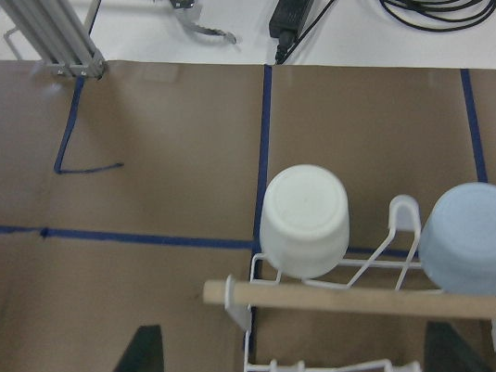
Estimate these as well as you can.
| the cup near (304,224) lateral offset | right 1.8 cm |
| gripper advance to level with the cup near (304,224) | 13.0 cm |
